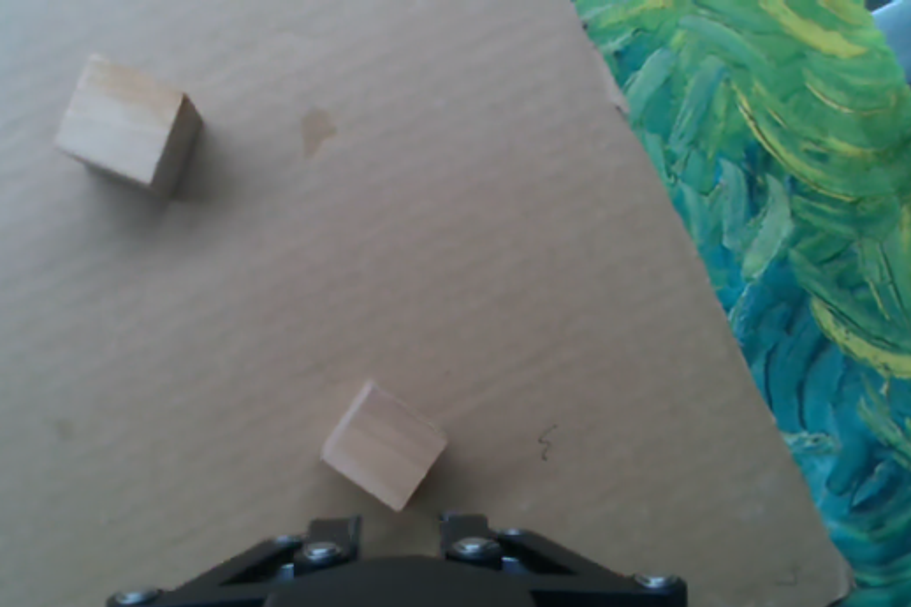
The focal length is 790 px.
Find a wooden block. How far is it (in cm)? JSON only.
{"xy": [384, 446], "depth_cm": 24.9}
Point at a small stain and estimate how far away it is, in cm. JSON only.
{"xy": [319, 129], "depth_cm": 27.6}
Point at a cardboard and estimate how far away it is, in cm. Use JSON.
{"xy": [122, 343], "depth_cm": 27.0}
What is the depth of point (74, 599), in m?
0.268
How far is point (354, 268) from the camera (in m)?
0.277
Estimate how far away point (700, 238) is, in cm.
29.5
